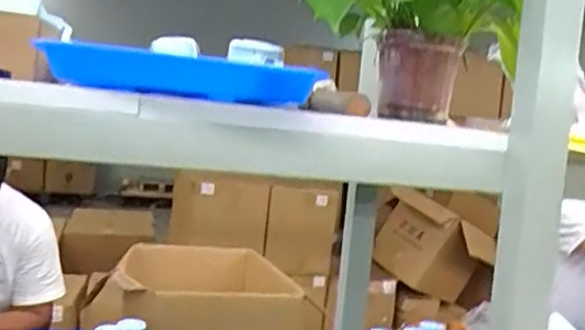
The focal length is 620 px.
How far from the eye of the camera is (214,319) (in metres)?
1.469

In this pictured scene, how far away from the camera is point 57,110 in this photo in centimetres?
50.8

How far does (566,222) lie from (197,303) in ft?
3.453

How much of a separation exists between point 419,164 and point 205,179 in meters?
2.127

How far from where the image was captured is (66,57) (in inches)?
19.89

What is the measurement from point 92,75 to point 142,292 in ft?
3.176

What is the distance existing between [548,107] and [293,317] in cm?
106.2

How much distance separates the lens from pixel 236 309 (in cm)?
146.4

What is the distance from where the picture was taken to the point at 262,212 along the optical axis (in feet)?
9.450

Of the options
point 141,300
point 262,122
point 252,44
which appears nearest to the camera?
point 262,122

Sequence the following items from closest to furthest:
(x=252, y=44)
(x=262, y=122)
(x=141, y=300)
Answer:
(x=262, y=122) → (x=252, y=44) → (x=141, y=300)

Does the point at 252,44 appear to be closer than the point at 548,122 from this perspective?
No

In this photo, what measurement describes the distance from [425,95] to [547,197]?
18.3 centimetres

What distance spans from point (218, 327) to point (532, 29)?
112.1 cm

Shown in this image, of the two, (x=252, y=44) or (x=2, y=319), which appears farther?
(x=2, y=319)

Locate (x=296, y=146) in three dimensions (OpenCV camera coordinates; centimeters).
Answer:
(0.4, -1.8, 59.5)

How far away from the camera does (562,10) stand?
0.561 m

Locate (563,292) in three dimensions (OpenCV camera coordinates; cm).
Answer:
(78.4, 36.8, 178.3)

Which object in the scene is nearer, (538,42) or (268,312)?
(538,42)

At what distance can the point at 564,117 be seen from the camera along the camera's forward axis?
1.879 feet

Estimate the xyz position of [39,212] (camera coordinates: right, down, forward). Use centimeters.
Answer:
(-60.8, 11.5, 147.7)

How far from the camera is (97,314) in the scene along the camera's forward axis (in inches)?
63.71

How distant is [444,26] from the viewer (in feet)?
2.182
